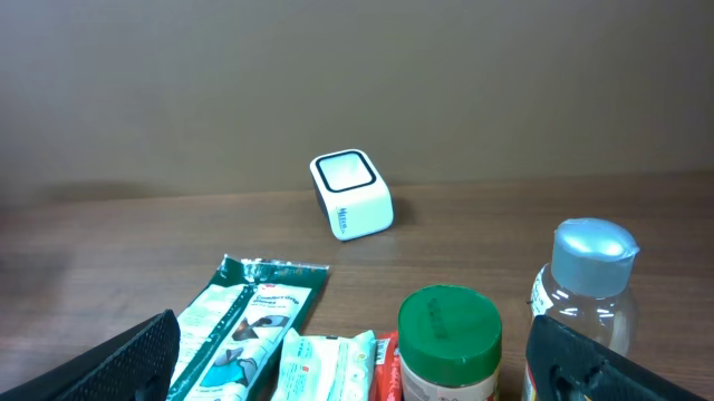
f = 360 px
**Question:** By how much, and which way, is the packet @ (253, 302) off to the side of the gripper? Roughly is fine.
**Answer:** Roughly 11 cm left for the packet @ (253, 302).

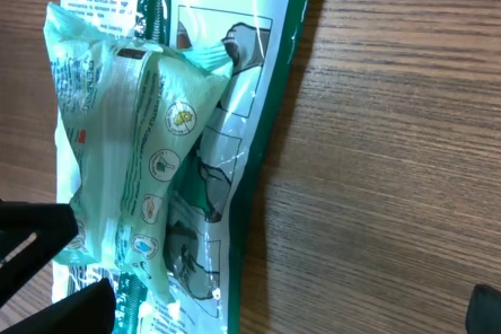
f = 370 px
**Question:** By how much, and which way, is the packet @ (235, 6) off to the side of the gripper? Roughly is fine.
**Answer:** Roughly 2 cm left for the packet @ (235, 6).

